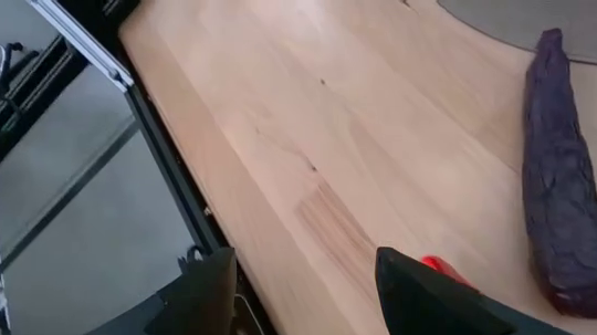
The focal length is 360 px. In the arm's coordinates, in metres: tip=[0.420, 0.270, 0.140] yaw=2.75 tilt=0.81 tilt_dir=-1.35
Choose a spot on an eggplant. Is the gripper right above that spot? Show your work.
Eggplant: pixel (574, 258)
Where the gripper would land: (413, 281)
Error right in the picture ≈ 0.080 m
Error up in the picture ≈ 0.007 m
Picture right, in the arm's axes = (cos(yaw), sin(yaw)) = (cos(2.75), sin(2.75)) = (-0.924, 0.382)
Picture up, in the arm's axes = (-sin(yaw), cos(yaw)) = (-0.382, -0.924)
Move = error right × picture right + error up × picture up = 0.080 × (-0.924, 0.382) + 0.007 × (-0.382, -0.924) = (-0.077, 0.024) m
Goal = tip + move = (0.420, 0.270) + (-0.077, 0.024) = (0.343, 0.294) m
Distance to move = √((-0.077)² + 0.024²) = 0.081 m
Lined up (within 0.02 m)? 0.081 ≥ 0.02, so no
